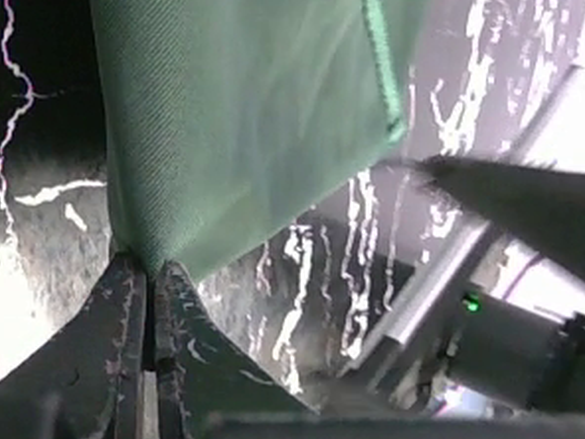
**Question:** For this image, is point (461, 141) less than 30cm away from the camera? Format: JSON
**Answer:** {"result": false}

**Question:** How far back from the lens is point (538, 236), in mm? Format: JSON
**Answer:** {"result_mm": 208}

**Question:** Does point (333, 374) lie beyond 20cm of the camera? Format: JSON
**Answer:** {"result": true}

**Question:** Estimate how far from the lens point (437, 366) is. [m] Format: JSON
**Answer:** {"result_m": 0.521}

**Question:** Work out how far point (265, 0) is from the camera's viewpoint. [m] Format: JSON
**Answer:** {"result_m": 0.215}

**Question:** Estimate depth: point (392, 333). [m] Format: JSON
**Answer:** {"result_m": 0.456}

